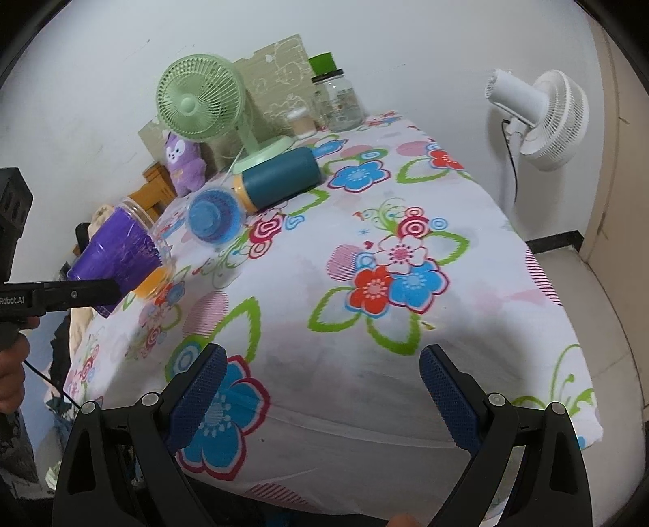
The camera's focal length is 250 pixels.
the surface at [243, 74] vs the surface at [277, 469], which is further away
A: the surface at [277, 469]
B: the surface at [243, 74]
B
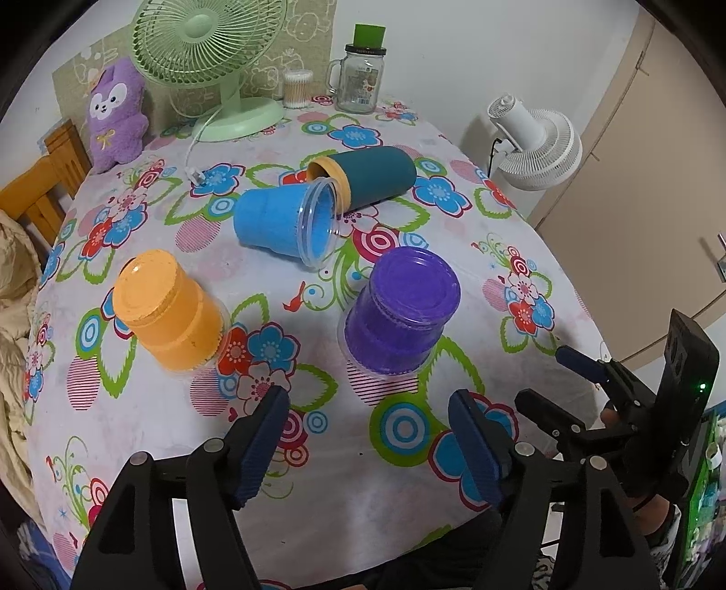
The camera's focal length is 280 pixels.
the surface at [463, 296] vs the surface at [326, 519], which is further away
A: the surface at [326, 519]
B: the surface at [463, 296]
B
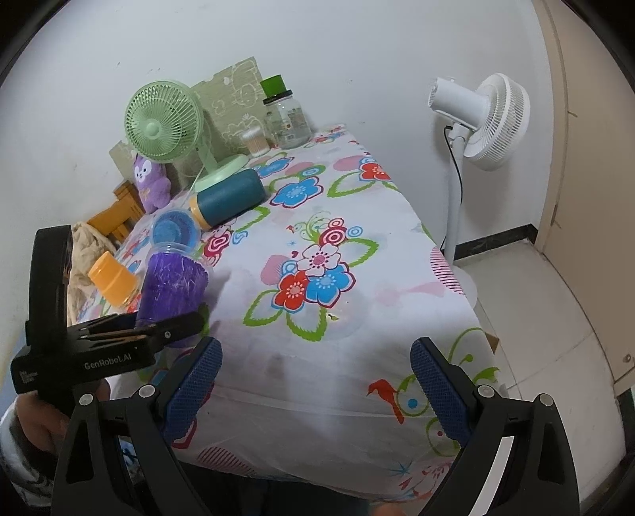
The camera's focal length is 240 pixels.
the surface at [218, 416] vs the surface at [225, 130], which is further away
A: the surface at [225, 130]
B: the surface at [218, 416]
A
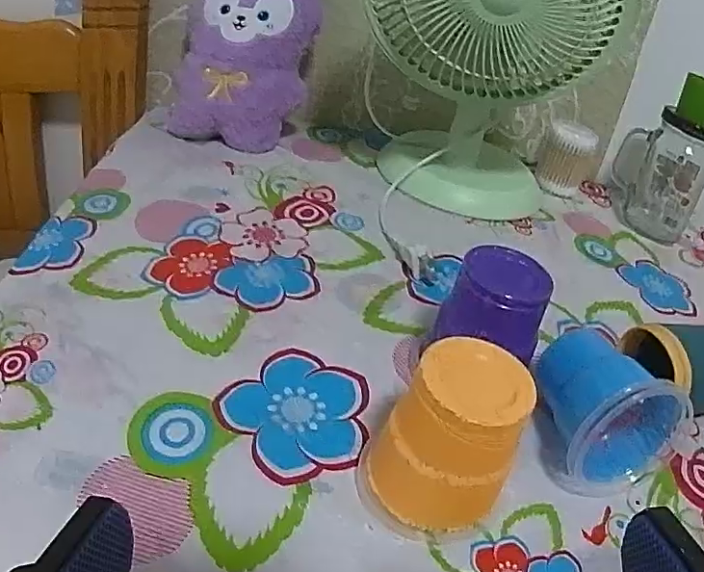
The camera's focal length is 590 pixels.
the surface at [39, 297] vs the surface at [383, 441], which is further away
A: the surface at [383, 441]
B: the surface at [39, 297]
B
